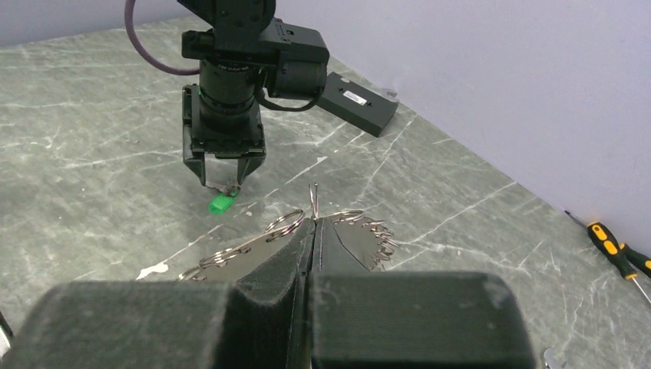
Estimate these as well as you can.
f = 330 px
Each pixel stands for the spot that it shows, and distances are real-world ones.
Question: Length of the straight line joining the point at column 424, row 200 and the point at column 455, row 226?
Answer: 0.064 metres

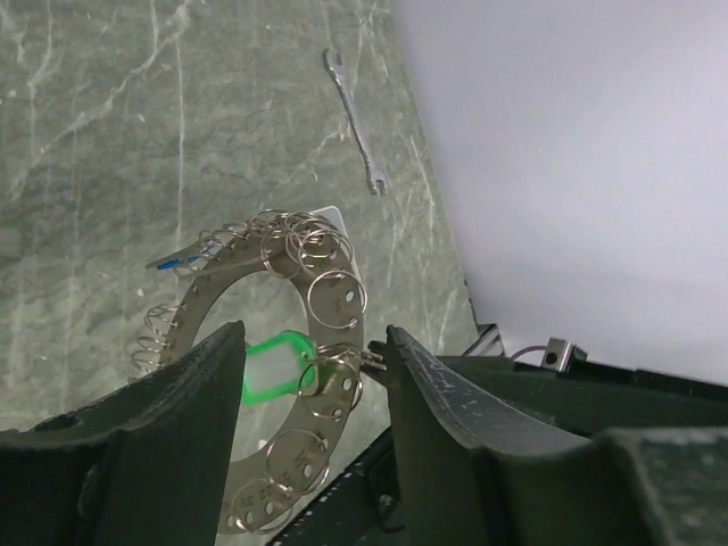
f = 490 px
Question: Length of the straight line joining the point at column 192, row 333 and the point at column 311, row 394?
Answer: 0.072 metres

